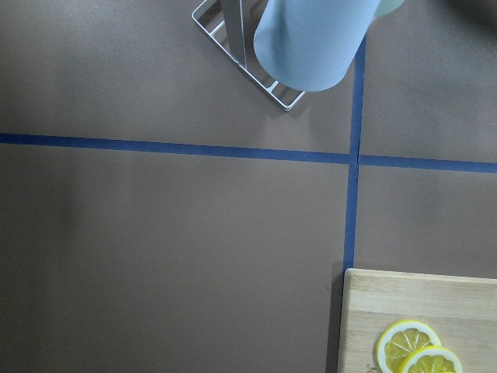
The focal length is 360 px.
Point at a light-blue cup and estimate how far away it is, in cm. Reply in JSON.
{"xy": [307, 40], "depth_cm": 22.4}
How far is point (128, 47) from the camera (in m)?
0.363
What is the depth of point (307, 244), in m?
0.353
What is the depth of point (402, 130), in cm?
35.6
